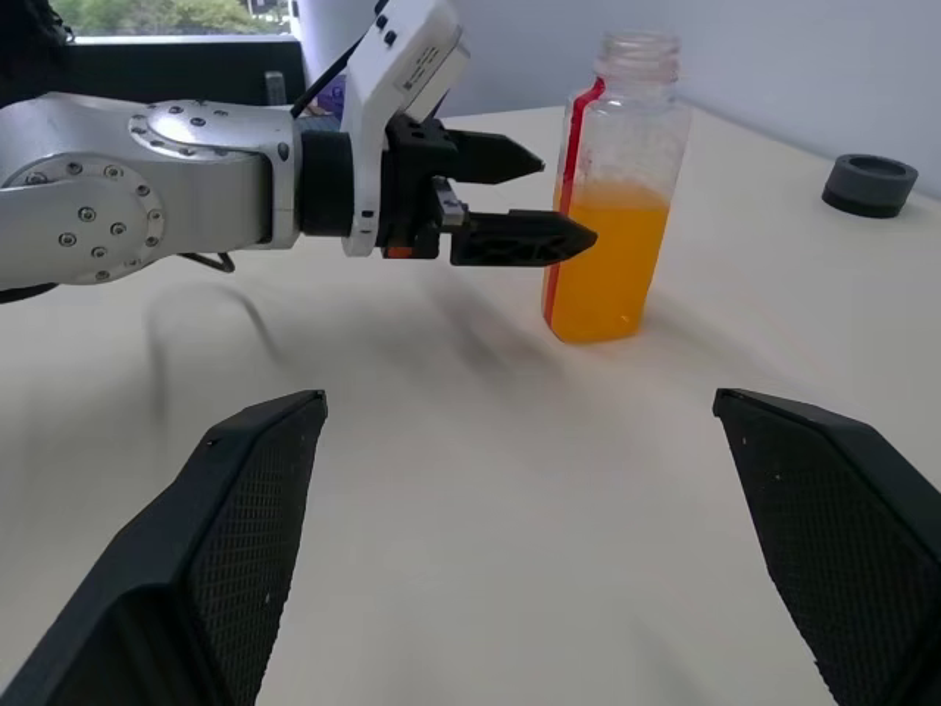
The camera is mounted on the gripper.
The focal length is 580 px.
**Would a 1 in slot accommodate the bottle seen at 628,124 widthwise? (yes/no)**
no

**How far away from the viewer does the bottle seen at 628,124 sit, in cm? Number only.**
27.0

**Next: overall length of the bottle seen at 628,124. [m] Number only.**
0.159

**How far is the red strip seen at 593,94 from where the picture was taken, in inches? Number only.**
10.6

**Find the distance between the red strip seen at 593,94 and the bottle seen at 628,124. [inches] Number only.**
0.8

